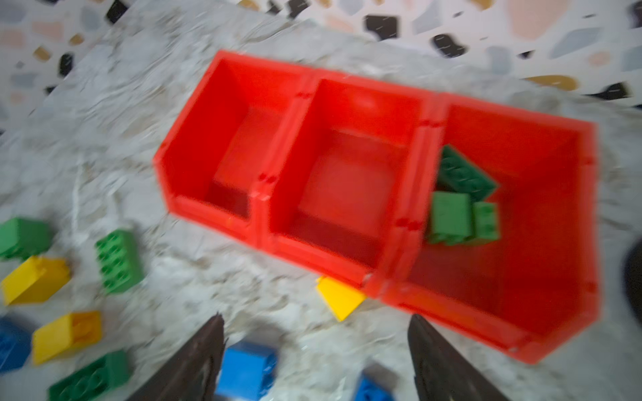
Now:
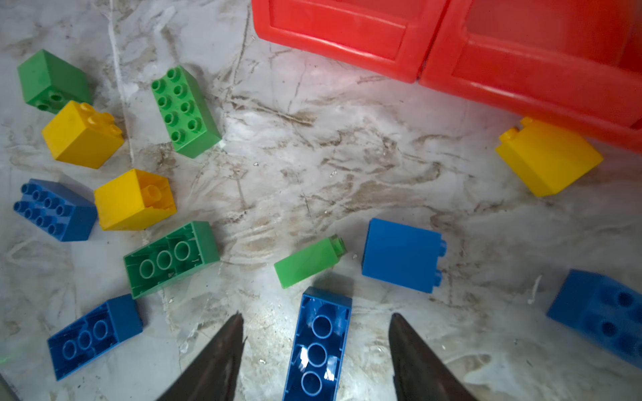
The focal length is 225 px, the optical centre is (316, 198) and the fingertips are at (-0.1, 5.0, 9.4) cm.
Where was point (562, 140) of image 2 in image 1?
[344, 286]
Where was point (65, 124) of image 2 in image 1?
[21, 278]
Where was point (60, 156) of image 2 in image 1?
[12, 301]
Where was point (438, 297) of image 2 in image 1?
[282, 399]
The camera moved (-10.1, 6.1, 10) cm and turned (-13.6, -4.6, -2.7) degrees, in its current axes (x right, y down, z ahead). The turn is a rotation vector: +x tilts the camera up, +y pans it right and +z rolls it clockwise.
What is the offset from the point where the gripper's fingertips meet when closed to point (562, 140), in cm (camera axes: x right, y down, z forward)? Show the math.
In image 1: (344, 286)
Lens distortion: small
Without the rotation = (344, 286) rotated by (13.6, 4.6, 2.7) degrees = (358, 231)
Disparity in x = 358 - 562 = -204 px
Pixels from centre = 358 - 316 = 42 px
Depth = (focal length * move right - pixels from centre * move ahead) / disparity = (225 * (-10.1) - 42 * 10) / (-204) = (-2272.5 - 420) / (-204) = -2692.5 / (-204) = 13.2 cm
Right of the camera ~ 14.6 cm
Down from the camera ~ -3.2 cm
From the fingertips = (right, down, depth) - fingertips = (14.6, -3.2, 13.2) - (-0.1, 5.0, 9.4) = (14.7, -8.2, 3.8) cm
Between the fingers? no
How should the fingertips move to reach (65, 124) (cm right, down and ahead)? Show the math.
In image 1: (21, 278)
Lens distortion: small, but non-square pixels can throw off triangulation
Estimated depth ~ 18.8 cm
Right of the camera ~ -21.0 cm
Down from the camera ~ -5.8 cm
From the fingertips = (right, down, depth) - fingertips = (-21.0, -5.8, 18.8) - (-0.1, 5.0, 9.4) = (-20.9, -10.8, 9.4) cm
Between the fingers? no
